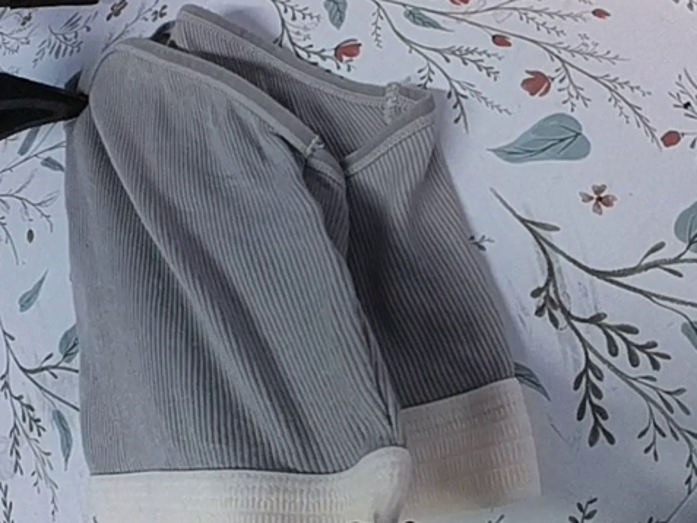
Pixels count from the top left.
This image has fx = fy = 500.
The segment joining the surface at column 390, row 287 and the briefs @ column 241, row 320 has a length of 4.8 cm.
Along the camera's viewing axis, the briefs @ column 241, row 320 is 15.4 cm out.
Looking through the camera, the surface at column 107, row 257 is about 18.6 cm away.
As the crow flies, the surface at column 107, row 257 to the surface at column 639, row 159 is 20.2 cm.
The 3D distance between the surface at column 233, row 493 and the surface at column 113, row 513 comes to 6.6 cm.
